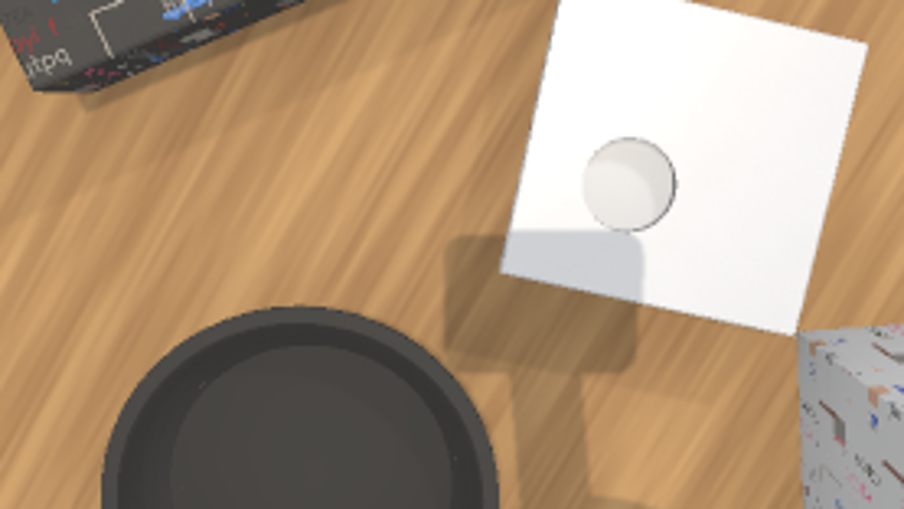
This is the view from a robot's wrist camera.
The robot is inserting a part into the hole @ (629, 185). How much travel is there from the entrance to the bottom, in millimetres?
7 mm.

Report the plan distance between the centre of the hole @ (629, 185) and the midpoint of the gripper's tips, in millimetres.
53 mm.

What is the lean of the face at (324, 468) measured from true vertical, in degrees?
90 deg.

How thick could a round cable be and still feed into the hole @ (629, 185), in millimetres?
22 mm.

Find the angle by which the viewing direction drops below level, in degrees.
83 deg.

